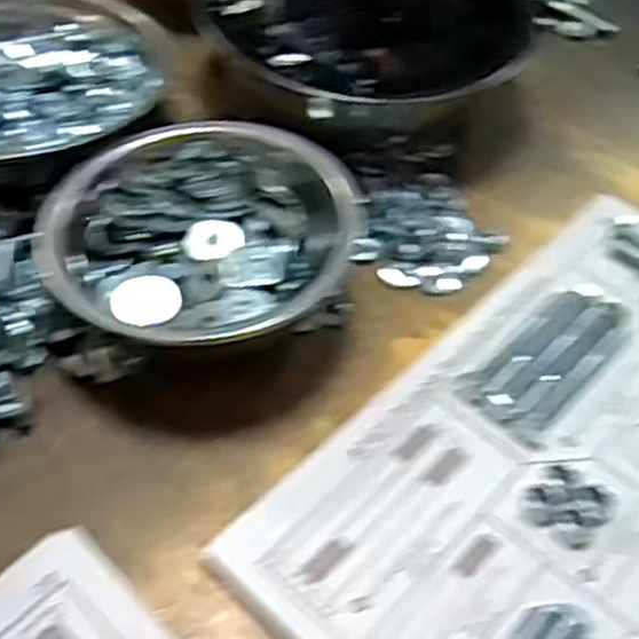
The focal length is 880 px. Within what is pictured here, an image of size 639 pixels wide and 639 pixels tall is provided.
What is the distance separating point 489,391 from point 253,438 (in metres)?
0.14

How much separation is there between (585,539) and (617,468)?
0.157ft

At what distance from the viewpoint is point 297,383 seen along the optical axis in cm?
50.5

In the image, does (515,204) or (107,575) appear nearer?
(107,575)

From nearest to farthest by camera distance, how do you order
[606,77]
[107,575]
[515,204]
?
[107,575]
[515,204]
[606,77]

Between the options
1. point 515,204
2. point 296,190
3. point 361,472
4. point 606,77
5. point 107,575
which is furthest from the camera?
point 606,77

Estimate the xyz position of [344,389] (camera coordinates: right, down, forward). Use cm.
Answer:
(1.4, 4.0, 50.4)

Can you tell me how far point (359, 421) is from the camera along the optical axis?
0.49 metres

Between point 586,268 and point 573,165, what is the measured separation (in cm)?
11.4

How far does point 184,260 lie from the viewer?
1.703 feet

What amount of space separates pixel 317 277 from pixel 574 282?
180 mm

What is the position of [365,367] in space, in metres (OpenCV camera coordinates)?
(0.027, 0.027, 0.514)

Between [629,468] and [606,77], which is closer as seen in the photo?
[629,468]

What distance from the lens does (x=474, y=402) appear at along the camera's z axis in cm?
50.3

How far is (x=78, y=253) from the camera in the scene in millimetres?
501

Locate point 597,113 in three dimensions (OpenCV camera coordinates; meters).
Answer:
(0.220, -0.163, 0.704)

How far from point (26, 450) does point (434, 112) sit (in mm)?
355

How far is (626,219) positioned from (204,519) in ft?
1.15

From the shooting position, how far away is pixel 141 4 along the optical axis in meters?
0.76

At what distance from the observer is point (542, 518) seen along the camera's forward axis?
18.01 inches

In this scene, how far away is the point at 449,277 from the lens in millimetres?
562

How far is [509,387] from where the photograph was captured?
510 mm

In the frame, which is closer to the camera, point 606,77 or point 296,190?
point 296,190
